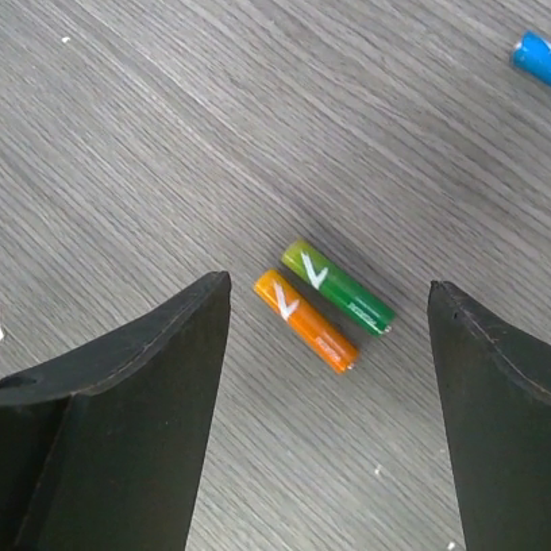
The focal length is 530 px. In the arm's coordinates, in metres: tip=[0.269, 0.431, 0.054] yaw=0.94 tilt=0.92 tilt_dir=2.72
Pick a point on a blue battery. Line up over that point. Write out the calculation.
Blue battery: at (538, 57)
Where the gripper would land: (349, 282)
Offset right in the image ≈ 0.059 m
Offset up in the image ≈ 0.069 m
Image right, in the arm's axes = (cos(yaw), sin(yaw)) = (cos(0.94), sin(0.94)) = (0.590, 0.808)
Image up, in the arm's axes = (-sin(yaw), cos(yaw)) = (-0.808, 0.590)
Move = offset right × image right + offset up × image up = 0.059 × (0.590, 0.808) + 0.069 × (-0.808, 0.590) = (-0.021, 0.088) m
New position = tip + move = (0.269, 0.431) + (-0.021, 0.088) = (0.248, 0.519) m
Distance to move = √((-0.021)² + 0.088²) = 0.090 m
Lined up already (within 0.02 m)? 0.090 ≥ 0.02, so no
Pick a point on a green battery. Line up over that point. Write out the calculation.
Green battery: at (303, 259)
Where the gripper would land: (349, 282)
Offset right in the image ≈ -0.015 m
Offset up in the image ≈ 0.007 m
Image right, in the arm's axes = (cos(yaw), sin(yaw)) = (cos(0.94), sin(0.94)) = (0.590, 0.808)
Image up, in the arm's axes = (-sin(yaw), cos(yaw)) = (-0.808, 0.590)
Move = offset right × image right + offset up × image up = -0.015 × (0.590, 0.808) + 0.007 × (-0.808, 0.590) = (-0.015, -0.008) m
New position = tip + move = (0.269, 0.431) + (-0.015, -0.008) = (0.254, 0.423) m
Distance to move = √((-0.015)² + (-0.008)²) = 0.017 m
Lined up already (within 0.02 m)? 0.017 < 0.02, so yes
